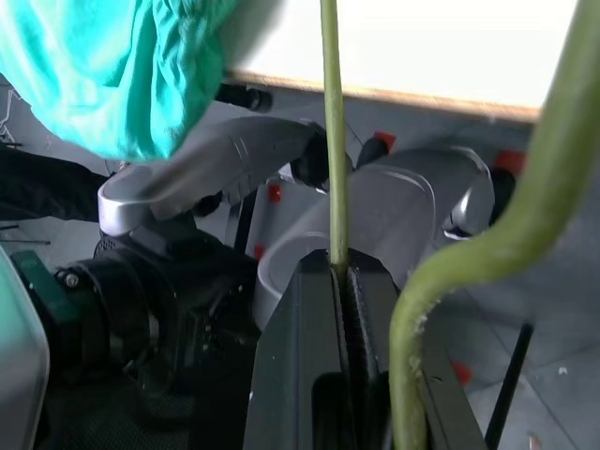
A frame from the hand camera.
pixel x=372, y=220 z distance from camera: 249 millimetres.
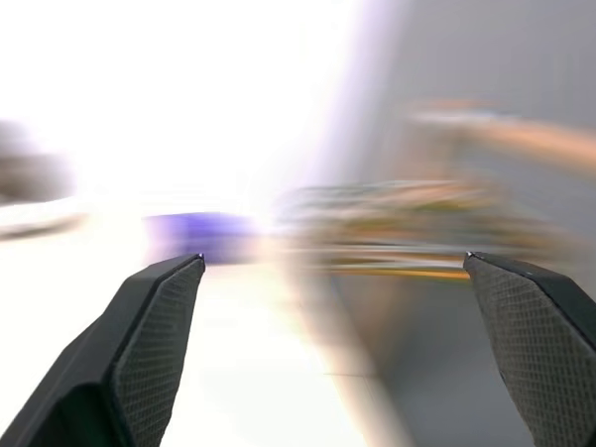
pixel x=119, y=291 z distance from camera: 74 millimetres.
